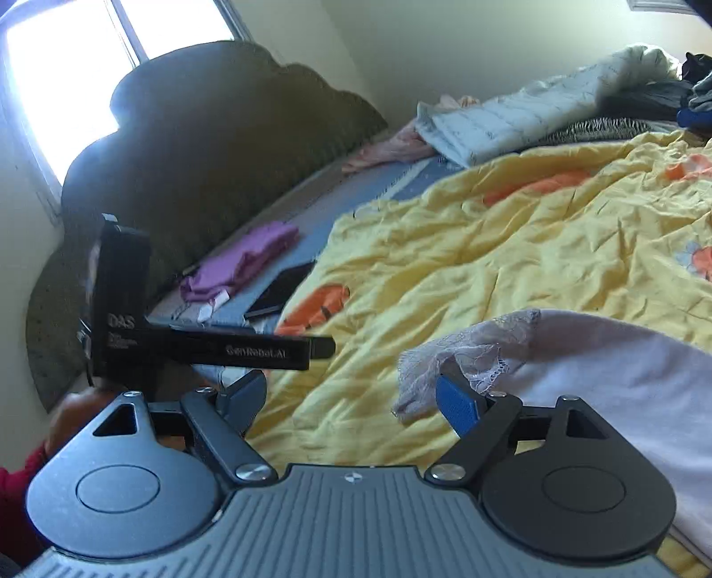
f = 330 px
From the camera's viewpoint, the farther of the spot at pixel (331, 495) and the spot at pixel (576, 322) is the spot at pixel (576, 322).
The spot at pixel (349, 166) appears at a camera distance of 109 cm.
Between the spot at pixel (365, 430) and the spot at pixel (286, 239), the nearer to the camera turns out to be the spot at pixel (365, 430).
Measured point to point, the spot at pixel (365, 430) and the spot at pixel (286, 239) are 55 cm apart.
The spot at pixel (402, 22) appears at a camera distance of 140 cm.
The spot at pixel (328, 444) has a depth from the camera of 21 cm.
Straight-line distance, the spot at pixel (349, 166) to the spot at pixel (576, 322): 105 cm.
